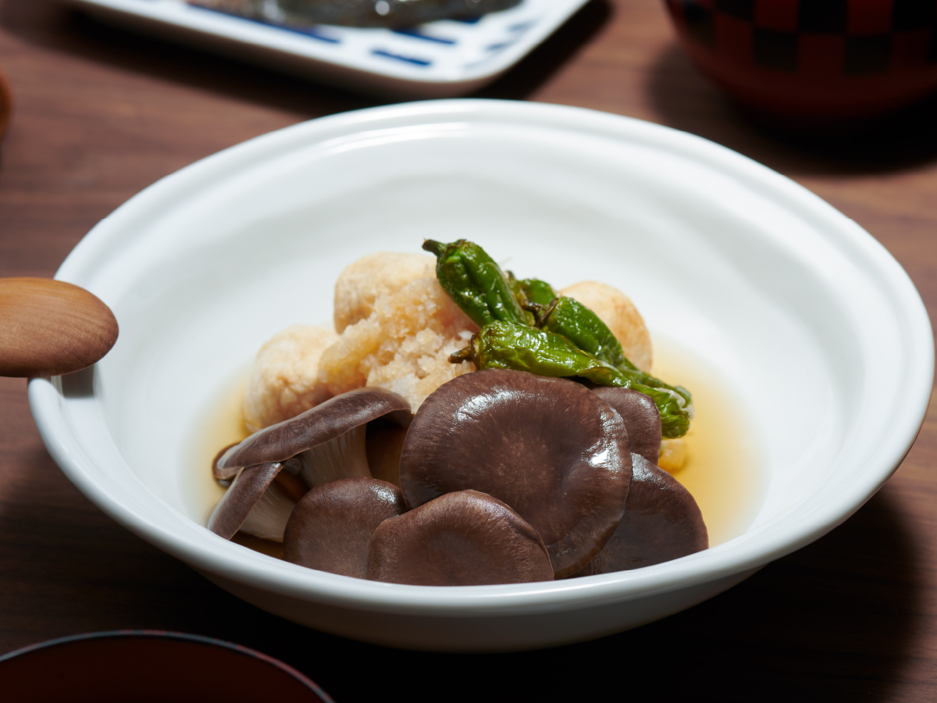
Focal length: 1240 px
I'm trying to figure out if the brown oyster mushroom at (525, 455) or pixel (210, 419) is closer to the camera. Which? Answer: The brown oyster mushroom at (525, 455).
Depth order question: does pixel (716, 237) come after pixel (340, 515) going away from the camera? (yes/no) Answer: Yes.
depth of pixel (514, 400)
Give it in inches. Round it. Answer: About 11 inches.
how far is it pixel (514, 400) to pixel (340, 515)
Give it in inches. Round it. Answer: About 2 inches.
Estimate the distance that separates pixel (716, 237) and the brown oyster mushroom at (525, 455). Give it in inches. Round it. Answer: About 5 inches.
